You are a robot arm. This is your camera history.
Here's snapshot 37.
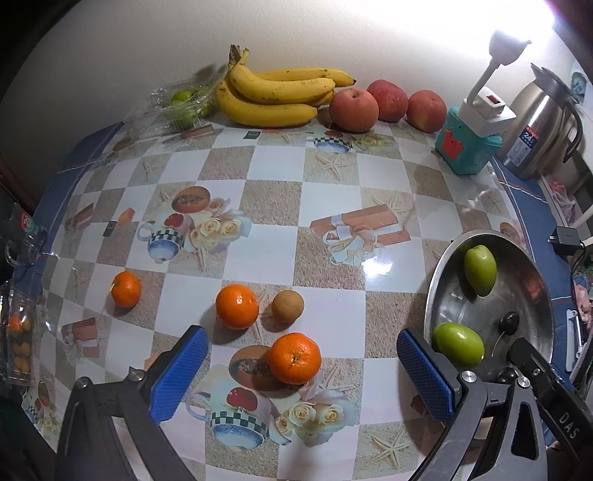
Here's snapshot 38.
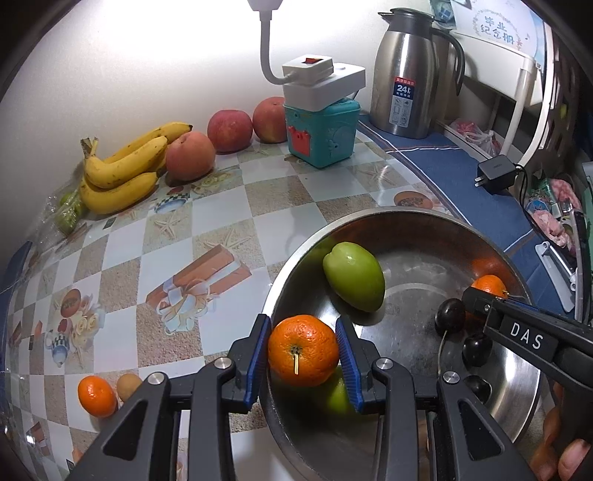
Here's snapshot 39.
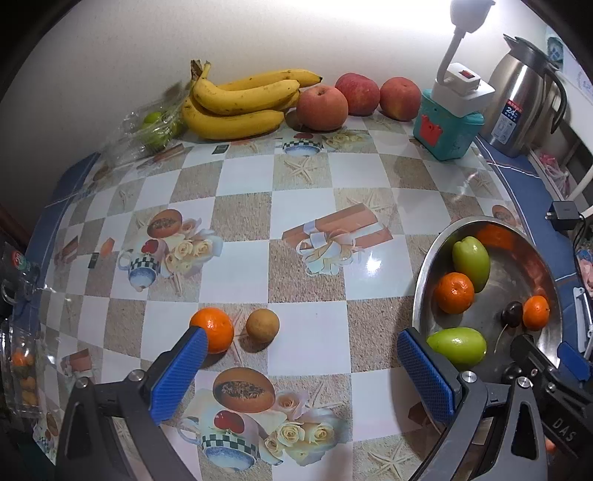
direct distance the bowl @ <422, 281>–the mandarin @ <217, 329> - 16.1 centimetres.
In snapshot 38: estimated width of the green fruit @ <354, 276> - 3.7 centimetres.
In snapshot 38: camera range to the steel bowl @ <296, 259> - 15.7 centimetres.
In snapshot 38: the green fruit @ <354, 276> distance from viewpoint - 14.8 centimetres.
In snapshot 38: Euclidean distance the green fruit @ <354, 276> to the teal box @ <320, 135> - 18.1 centimetres.
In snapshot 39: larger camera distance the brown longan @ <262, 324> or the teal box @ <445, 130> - The teal box.
